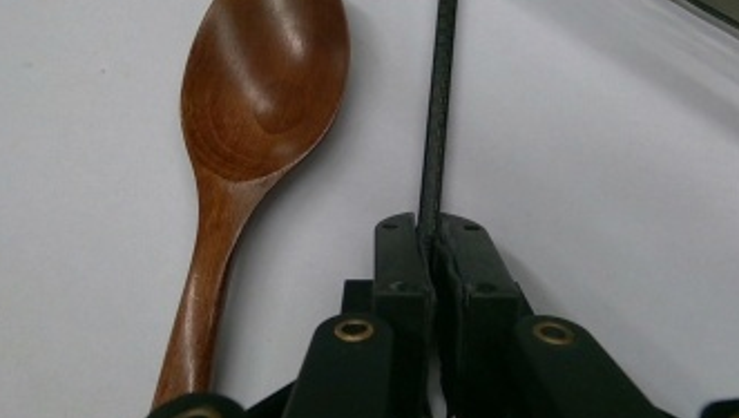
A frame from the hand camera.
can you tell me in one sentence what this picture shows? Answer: a brown wooden spoon lies on a white surface next to a black gripper whose jaws are at a thin dark rod or strip.
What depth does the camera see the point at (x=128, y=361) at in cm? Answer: 10.7cm
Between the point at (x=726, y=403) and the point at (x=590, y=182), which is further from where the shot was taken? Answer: the point at (x=590, y=182)
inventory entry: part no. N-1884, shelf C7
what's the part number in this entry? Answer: the part number is N-1884.
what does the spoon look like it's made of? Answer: polished wood
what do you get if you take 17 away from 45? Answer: 28
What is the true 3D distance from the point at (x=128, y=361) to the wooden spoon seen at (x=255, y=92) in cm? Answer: 6.8cm
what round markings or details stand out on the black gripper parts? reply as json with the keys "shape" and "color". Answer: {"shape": "rings", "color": "brass"}
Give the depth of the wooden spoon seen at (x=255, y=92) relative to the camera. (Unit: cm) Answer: 11.8cm
